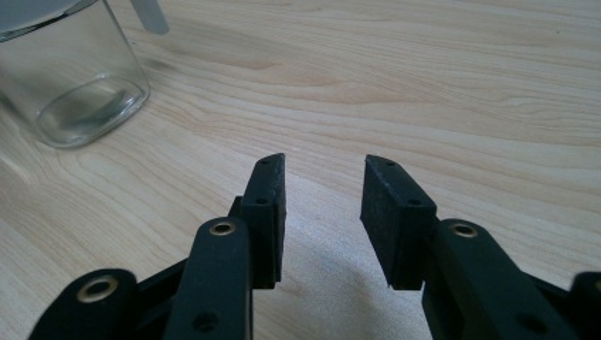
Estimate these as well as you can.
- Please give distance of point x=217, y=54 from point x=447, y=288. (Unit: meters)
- Roughly 0.241 m
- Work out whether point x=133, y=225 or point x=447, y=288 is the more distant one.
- Point x=133, y=225
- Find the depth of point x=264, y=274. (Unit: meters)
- Roughly 0.078 m
